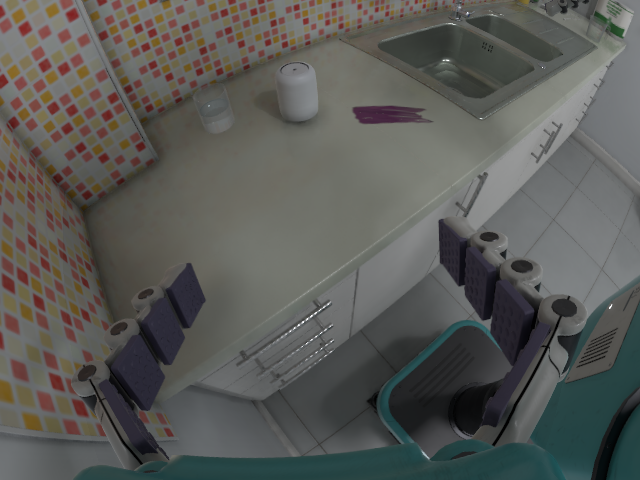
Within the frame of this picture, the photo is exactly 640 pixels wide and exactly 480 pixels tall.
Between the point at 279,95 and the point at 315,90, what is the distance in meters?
0.070

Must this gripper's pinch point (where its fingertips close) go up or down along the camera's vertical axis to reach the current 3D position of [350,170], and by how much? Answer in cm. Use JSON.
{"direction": "up", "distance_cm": 13.3}

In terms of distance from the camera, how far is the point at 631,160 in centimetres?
146.8

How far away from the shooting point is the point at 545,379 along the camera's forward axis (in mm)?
60

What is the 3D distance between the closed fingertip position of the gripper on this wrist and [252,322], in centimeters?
31.7

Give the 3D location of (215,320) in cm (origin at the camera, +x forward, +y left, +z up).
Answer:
(43.8, 14.8, -11.4)

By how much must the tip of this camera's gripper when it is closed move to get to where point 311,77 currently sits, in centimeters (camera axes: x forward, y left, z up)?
(40.9, 1.3, 31.2)

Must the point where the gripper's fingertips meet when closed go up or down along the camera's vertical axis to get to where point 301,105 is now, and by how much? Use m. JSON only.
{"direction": "up", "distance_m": 0.269}

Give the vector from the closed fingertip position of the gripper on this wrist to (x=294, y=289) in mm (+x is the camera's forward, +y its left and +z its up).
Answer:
(308, 34, -59)

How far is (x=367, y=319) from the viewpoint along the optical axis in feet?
3.658

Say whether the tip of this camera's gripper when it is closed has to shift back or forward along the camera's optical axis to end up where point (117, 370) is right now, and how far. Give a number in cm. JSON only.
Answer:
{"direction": "back", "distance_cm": 6.5}

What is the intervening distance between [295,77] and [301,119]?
0.096 m

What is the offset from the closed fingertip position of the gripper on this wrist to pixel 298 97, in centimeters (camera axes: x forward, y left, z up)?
(42.7, 3.8, 27.9)

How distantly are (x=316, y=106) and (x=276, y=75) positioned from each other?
0.345ft

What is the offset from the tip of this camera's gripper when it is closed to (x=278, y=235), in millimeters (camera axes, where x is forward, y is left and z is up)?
(355, 62, 17)

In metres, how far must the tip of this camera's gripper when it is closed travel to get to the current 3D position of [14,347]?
0.283

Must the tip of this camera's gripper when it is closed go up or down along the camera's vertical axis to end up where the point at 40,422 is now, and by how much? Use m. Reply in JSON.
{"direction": "down", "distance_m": 0.138}

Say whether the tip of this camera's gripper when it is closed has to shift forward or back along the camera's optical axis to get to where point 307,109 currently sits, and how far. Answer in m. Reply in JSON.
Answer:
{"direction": "forward", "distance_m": 0.458}

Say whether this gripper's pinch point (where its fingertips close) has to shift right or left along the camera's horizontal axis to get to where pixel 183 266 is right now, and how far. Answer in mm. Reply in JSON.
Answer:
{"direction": "left", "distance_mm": 61}

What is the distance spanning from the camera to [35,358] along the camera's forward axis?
210 millimetres
